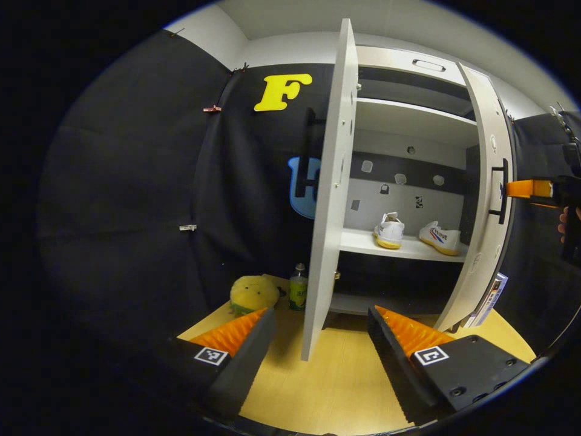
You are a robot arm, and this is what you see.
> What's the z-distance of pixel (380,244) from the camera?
46.0 cm
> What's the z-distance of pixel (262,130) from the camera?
85.8 cm
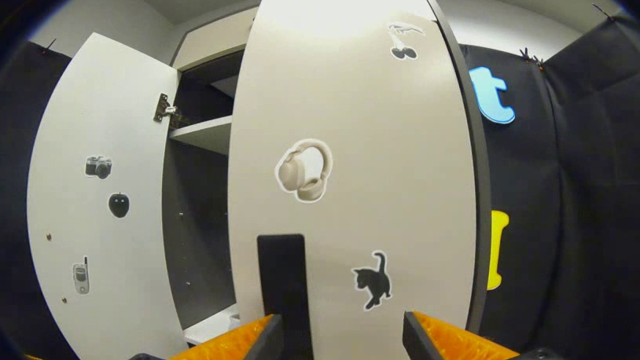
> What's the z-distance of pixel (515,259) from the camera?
59.1 cm
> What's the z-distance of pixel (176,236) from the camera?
41.5 cm
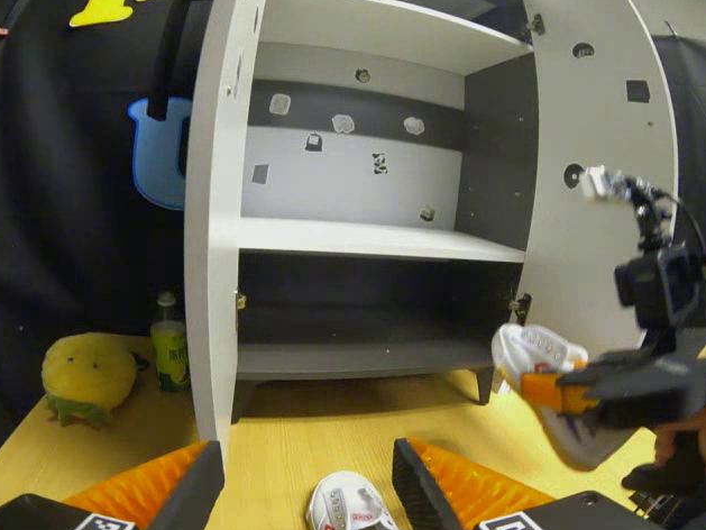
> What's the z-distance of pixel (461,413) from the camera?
57.1 cm
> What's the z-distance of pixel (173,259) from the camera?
71.8 cm
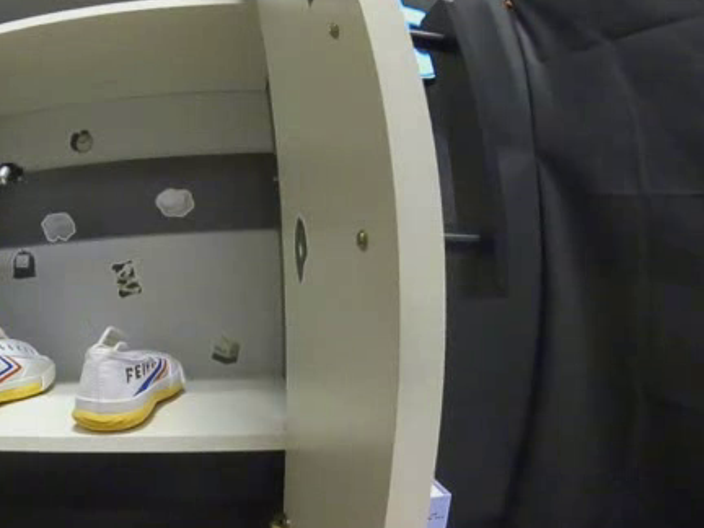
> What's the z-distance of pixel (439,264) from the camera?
14.3 cm
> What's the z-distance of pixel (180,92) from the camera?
64.1 cm
